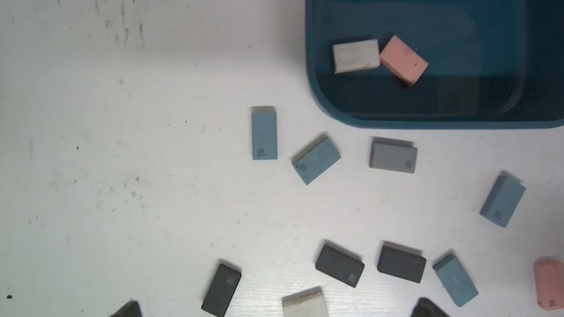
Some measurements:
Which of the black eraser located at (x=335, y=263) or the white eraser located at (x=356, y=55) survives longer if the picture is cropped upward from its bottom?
the white eraser
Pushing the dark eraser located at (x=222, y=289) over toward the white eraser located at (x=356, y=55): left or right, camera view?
right
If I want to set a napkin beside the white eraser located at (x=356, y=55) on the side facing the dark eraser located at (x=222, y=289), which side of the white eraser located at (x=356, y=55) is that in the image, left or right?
left
